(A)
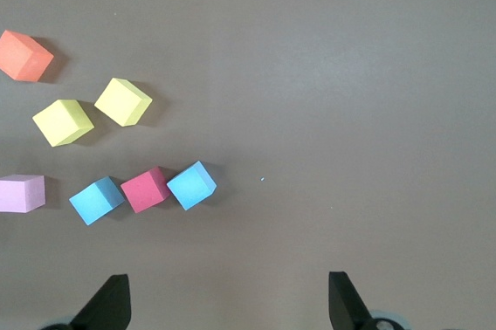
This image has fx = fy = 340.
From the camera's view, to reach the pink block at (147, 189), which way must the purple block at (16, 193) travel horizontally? right
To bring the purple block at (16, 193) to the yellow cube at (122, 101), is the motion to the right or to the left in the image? right
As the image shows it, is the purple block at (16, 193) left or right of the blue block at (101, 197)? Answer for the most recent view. left
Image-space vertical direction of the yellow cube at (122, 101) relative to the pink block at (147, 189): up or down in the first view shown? up
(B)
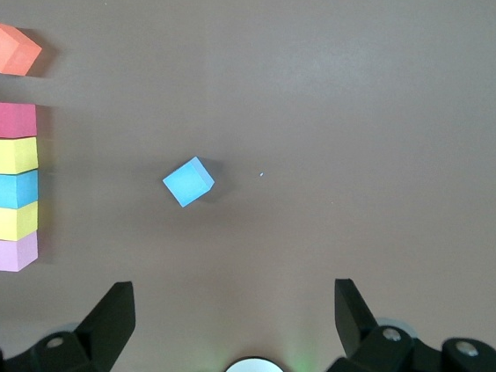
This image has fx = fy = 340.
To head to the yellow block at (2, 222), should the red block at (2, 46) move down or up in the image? down
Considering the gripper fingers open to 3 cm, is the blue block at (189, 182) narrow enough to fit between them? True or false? false
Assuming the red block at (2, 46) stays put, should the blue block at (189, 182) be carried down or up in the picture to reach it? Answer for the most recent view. up
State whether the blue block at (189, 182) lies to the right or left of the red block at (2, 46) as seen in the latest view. right
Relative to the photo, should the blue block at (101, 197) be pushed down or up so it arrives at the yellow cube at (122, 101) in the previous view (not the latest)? up
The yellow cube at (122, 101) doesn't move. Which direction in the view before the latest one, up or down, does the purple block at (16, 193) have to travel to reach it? up
